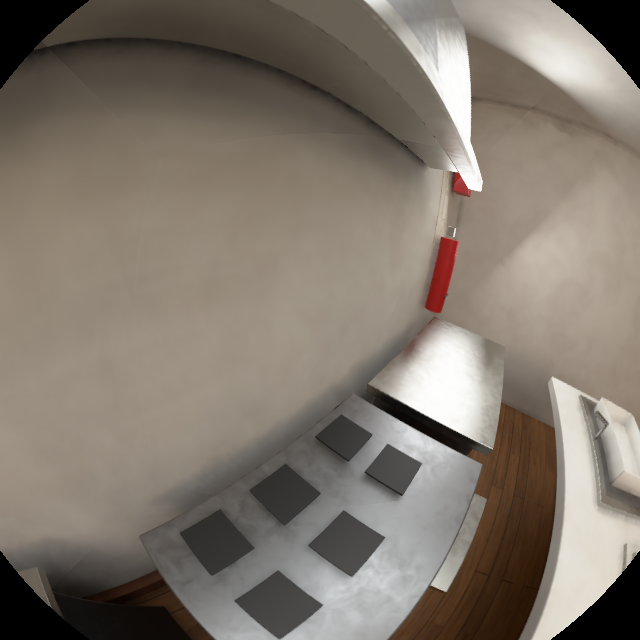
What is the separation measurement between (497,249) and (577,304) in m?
1.044

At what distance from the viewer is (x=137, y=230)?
29.4 cm

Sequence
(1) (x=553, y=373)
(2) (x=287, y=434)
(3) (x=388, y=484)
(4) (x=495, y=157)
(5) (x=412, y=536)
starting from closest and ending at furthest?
(5) (x=412, y=536) < (3) (x=388, y=484) < (2) (x=287, y=434) < (4) (x=495, y=157) < (1) (x=553, y=373)

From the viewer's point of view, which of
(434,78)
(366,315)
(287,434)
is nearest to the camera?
(434,78)

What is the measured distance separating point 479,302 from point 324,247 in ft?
7.113

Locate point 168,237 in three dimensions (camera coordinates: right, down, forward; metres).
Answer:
(-0.268, -0.146, 0.344)

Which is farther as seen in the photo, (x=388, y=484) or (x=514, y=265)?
(x=514, y=265)

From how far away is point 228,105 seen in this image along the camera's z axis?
0.298 meters

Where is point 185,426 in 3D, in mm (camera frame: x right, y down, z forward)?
(-350, 277, 507)

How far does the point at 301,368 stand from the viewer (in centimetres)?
81.7

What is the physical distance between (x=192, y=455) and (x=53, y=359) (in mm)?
476

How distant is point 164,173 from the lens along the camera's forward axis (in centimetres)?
28.6

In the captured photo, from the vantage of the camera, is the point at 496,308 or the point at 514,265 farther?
the point at 496,308

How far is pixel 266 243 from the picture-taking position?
51.7 cm

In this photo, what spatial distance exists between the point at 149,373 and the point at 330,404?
0.898 meters

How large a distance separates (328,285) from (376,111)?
57.5cm

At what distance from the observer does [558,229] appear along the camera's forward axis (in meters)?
1.285

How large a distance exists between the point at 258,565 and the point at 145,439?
413 millimetres

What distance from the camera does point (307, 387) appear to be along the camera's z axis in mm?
898

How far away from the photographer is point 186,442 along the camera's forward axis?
1.712 feet

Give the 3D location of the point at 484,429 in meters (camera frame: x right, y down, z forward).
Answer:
(0.676, 0.450, 0.740)

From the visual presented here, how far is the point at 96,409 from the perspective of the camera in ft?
1.003
